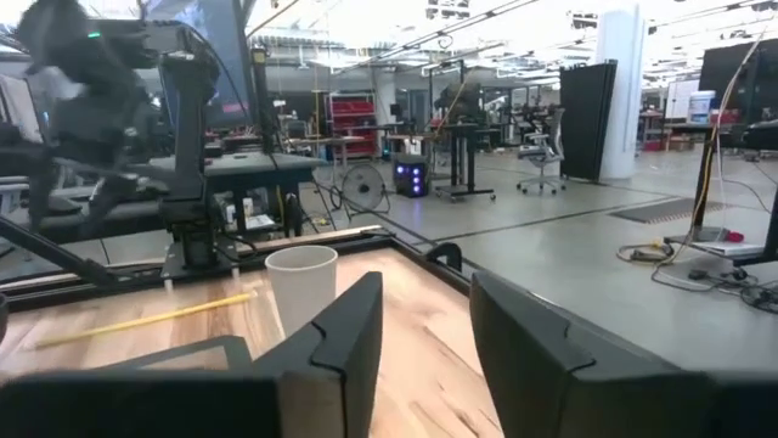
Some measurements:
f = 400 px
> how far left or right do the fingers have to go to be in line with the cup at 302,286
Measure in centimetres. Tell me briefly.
About 11 cm to the left.
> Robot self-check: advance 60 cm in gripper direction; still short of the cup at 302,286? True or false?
False
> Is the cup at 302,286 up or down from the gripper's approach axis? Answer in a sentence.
Shift down.
